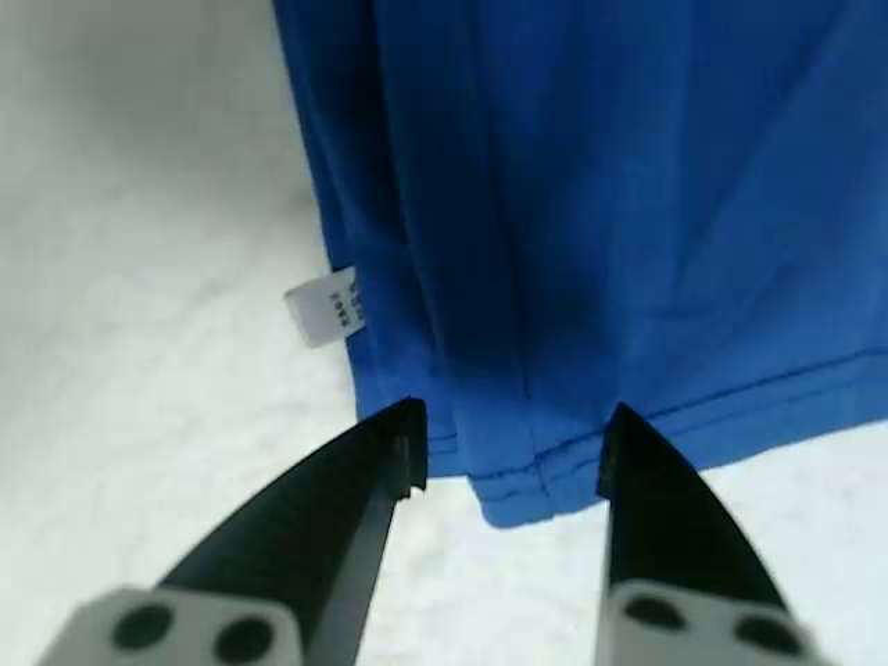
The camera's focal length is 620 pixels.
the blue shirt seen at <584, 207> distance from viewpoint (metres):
0.136
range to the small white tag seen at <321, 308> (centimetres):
14.4
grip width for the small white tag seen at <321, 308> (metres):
0.015
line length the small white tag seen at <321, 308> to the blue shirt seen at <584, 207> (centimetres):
6.3
